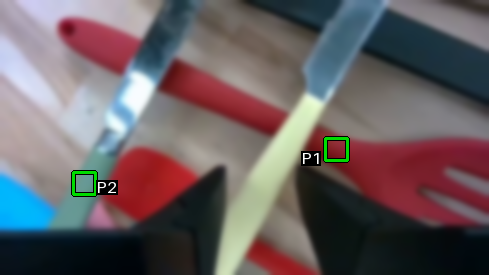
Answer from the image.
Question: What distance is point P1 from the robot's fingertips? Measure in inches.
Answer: 1.3 inches

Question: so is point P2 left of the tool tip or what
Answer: Yes

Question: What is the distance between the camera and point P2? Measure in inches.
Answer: 4.3 inches

